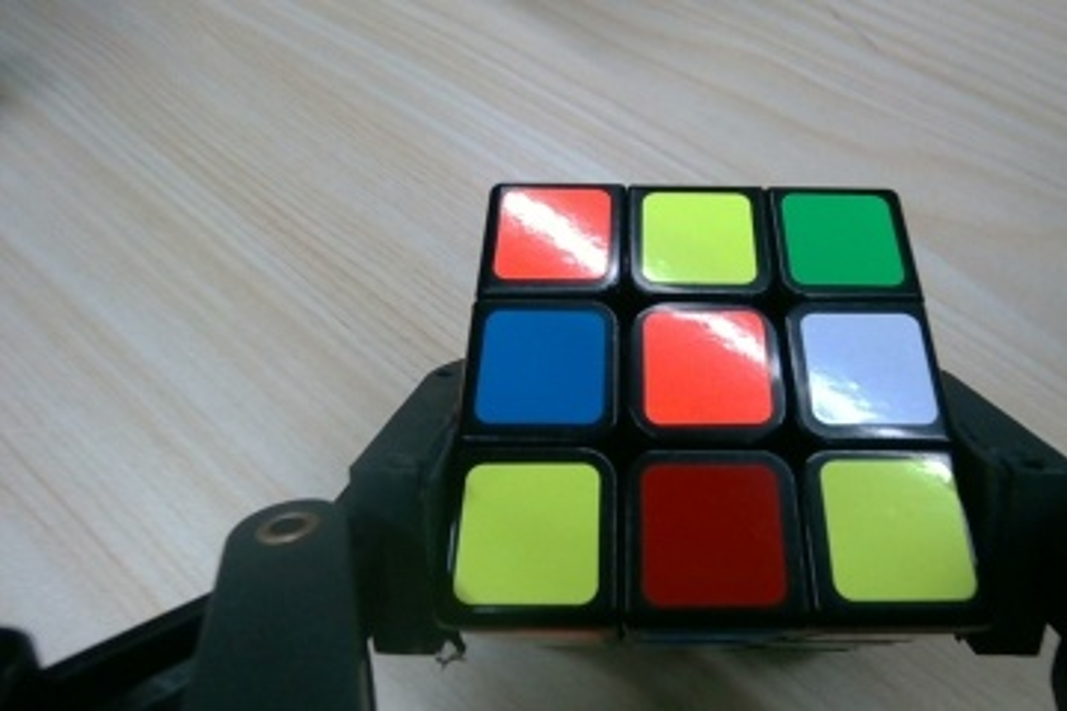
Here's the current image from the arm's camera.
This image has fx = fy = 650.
Tell me how wide the puzzle cube is. In metres, please. Number only. -> 0.051
